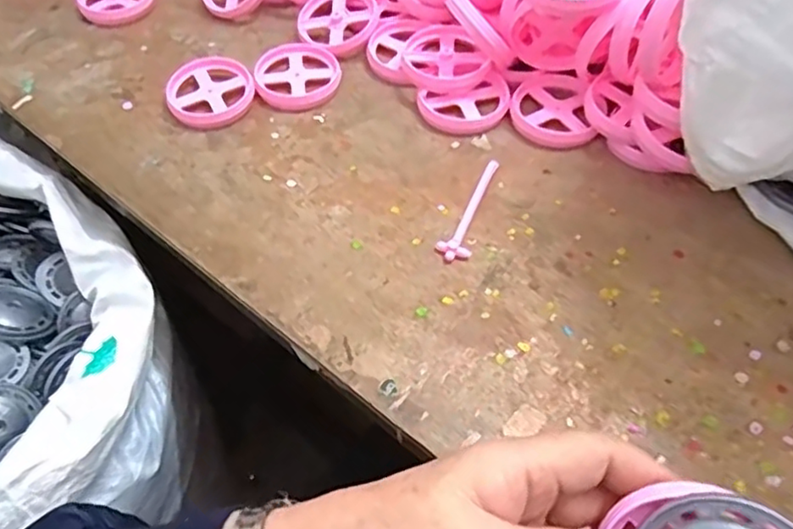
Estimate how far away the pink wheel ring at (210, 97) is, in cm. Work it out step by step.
Edges: (164, 92), (255, 92)
Real size ≈ 6.8 cm
Size in pixels = 255 − 164 = 91 px
Focal length ≈ 630 px
Depth = focal length × real size ÷ size in pixels = 630 × 6.8 ÷ 91 = 47.1 cm
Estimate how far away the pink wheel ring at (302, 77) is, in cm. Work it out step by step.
Edges: (253, 76), (341, 76)
Real size ≈ 6.7 cm
Size in pixels = 341 − 253 = 88 px
Depth = focal length × real size ÷ size in pixels = 630 × 6.7 ÷ 88 = 48.0 cm
